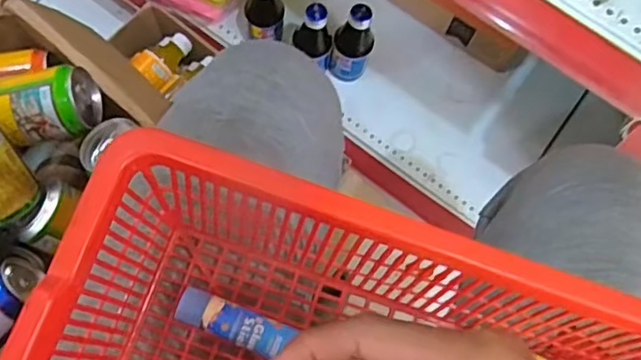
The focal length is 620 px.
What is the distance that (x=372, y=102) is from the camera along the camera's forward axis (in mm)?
851

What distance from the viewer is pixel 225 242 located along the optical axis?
1.076 ft

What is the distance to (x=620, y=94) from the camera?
0.515 metres

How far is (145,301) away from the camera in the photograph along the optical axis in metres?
0.312

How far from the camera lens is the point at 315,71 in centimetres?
39.5

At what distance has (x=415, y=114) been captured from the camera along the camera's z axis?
857mm

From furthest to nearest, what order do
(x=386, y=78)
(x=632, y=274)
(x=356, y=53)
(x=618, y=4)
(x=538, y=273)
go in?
(x=386, y=78), (x=356, y=53), (x=618, y=4), (x=632, y=274), (x=538, y=273)

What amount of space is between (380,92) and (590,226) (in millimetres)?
519

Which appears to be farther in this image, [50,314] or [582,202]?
[582,202]

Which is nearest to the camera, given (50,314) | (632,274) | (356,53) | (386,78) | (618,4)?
(50,314)

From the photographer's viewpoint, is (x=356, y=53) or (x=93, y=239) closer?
(x=93, y=239)

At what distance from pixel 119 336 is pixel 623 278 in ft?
0.898

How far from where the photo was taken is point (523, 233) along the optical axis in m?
0.384

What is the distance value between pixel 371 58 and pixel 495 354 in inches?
27.98

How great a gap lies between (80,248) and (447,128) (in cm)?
67.5

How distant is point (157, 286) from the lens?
0.317 metres

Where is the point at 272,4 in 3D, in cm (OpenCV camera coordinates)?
(-6.1, -22.2, 77.8)

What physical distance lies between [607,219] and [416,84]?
52.7cm

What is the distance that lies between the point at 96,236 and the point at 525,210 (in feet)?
0.871

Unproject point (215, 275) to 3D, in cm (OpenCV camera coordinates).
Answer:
(-5.5, 5.0, 32.2)

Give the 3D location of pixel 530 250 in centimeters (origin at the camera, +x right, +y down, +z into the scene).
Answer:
(12.6, 4.2, 37.5)

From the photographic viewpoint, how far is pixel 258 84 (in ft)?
1.200

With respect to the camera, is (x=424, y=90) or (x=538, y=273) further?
(x=424, y=90)
